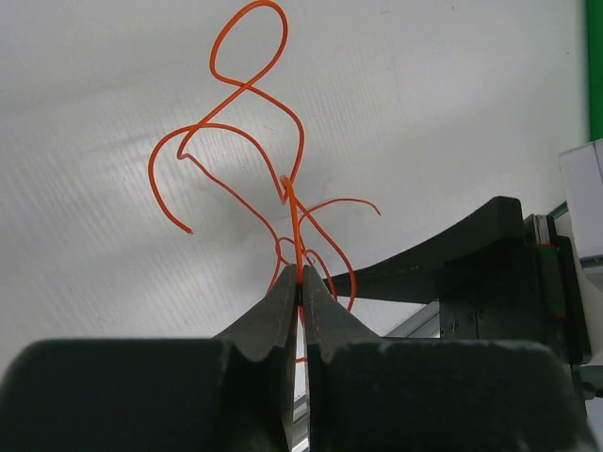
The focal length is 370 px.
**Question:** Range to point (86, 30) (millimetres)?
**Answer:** Its depth is about 196 millimetres.

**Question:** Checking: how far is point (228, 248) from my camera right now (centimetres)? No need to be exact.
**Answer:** Looks like 25 centimetres.

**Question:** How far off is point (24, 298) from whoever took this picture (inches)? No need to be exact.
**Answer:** About 8 inches from the camera.

